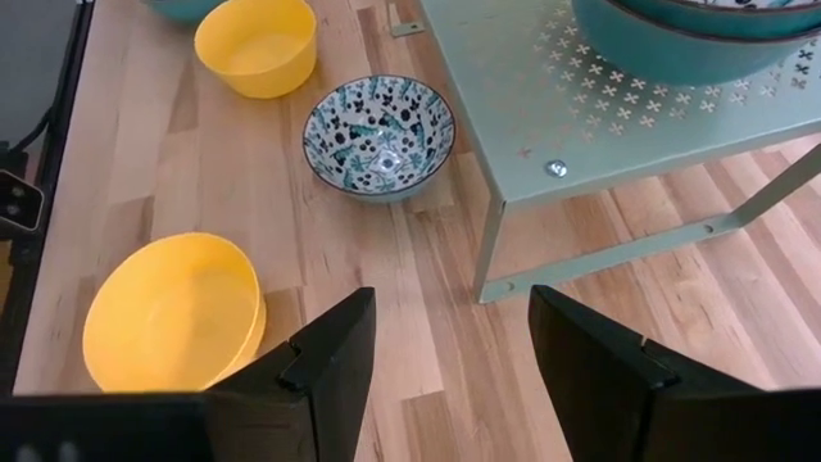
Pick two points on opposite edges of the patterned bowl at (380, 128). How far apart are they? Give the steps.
True span ≈ 10.9 cm
Edges: (350, 193), (407, 79)
Apparent span = sqrt((407 - 350)^2 + (193 - 79)^2) = 127 px
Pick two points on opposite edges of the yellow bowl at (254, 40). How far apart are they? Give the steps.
True span ≈ 11.7 cm
Edges: (195, 49), (316, 49)
Apparent span = 316 - 195 = 121 px
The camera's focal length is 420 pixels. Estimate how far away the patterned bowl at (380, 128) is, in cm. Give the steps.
Depth = focal length * true span / apparent span = 420 * 10.9 / 127 = 36.0 cm
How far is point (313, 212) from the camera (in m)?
0.364
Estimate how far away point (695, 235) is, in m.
0.336
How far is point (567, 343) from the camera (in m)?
0.083
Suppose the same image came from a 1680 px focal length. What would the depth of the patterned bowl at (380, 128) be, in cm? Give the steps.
Depth = focal length * true span / apparent span = 1680 * 10.9 / 127 = 144.2 cm
